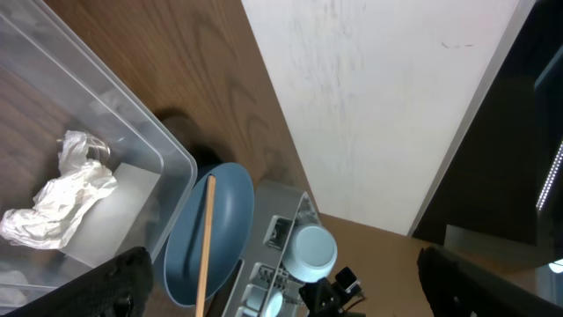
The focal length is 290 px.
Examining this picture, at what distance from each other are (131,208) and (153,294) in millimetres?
192

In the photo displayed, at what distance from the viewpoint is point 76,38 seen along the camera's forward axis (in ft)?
0.491

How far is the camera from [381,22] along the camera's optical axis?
0.392 m

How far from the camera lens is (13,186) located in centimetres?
21.5

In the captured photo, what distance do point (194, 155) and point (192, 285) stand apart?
187 mm

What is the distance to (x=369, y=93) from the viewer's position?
518 mm

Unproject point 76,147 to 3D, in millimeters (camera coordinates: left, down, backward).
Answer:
(169, -10, -232)

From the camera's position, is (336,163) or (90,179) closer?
(90,179)

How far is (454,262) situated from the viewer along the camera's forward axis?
0.256 ft

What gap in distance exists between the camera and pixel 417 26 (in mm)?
381

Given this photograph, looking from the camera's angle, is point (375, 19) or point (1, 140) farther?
point (375, 19)

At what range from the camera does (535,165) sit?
22.44 inches

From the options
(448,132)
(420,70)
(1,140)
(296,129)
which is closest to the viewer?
(1,140)

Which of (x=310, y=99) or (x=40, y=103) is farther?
(x=310, y=99)

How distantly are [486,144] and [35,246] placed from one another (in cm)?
68.6

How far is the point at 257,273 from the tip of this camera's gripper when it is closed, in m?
0.473

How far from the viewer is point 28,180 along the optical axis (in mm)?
223

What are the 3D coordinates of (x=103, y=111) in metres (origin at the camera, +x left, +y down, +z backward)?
(0.134, -0.035, -0.210)

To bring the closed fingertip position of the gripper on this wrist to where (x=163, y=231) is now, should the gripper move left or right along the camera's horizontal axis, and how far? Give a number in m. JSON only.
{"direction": "left", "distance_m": 0.100}

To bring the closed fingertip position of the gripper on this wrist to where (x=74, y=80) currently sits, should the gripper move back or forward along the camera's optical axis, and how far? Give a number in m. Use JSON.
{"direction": "forward", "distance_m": 0.088}

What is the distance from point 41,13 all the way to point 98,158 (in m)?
0.143

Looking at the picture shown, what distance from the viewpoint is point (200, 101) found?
394mm

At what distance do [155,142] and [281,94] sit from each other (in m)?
0.399

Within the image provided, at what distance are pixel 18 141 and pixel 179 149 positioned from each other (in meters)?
0.116

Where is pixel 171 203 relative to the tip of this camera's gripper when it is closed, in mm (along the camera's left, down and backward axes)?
(98, 5, -155)

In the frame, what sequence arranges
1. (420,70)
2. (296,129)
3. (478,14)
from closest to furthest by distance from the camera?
(478,14), (420,70), (296,129)

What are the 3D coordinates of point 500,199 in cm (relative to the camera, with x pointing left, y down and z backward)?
(-55.7, 10.3, -72.5)
